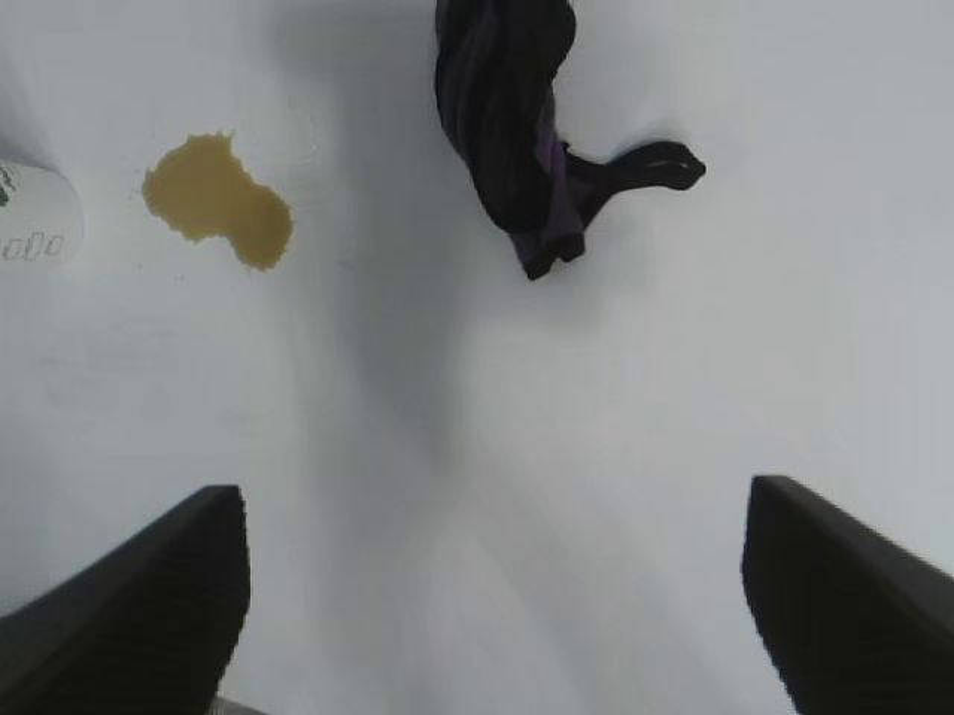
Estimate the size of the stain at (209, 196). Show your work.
Real size ≈ 8.6 cm
Edge pixels: (171, 150), (269, 268)
Apparent size = √((269 - 171)² + (268 - 150)²) = 153 px
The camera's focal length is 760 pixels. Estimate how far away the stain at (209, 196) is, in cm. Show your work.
Depth = focal length × real size / apparent size = 760 × 8.6 / 153 = 42.7 cm
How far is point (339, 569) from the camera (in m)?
0.402
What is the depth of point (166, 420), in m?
0.434
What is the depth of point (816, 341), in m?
0.308
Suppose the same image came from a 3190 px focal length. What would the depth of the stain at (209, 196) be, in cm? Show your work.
Depth = focal length × real size / apparent size = 3190 × 8.6 / 153 = 179.3 cm
